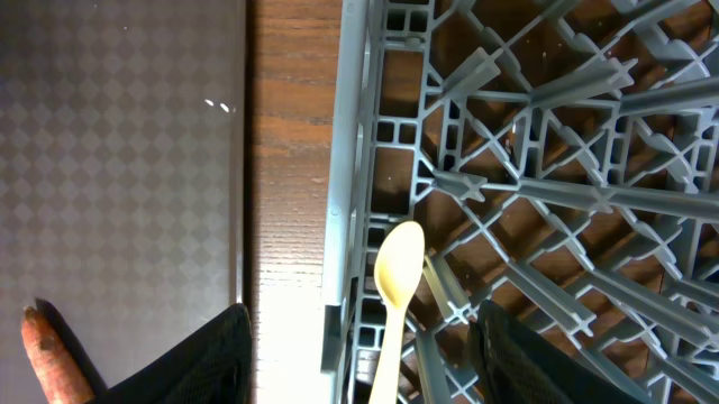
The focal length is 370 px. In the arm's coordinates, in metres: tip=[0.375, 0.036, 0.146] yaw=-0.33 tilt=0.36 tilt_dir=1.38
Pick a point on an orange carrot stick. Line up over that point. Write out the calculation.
Orange carrot stick: at (53, 376)
Spot straight below the gripper: (368, 241)
Error right in the picture ≈ -0.219 m
Error up in the picture ≈ -0.100 m
Picture right, in the arm's axes = (cos(yaw), sin(yaw)) = (cos(-0.33), sin(-0.33)) = (0.946, -0.324)
Picture up, in the arm's axes = (-sin(yaw), cos(yaw)) = (0.324, 0.946)
Move = error right * picture right + error up * picture up = -0.219 * (0.946, -0.324) + (-0.100) * (0.324, 0.946) = (-0.240, -0.024) m
Goal = tip + move = (0.375, 0.036) + (-0.240, -0.024) = (0.135, 0.012) m
Length of the move = sqrt((-0.240)^2 + (-0.024)^2) = 0.241 m
Lined up to begin with (within 0.02 m)? 0.241 >= 0.02, so no
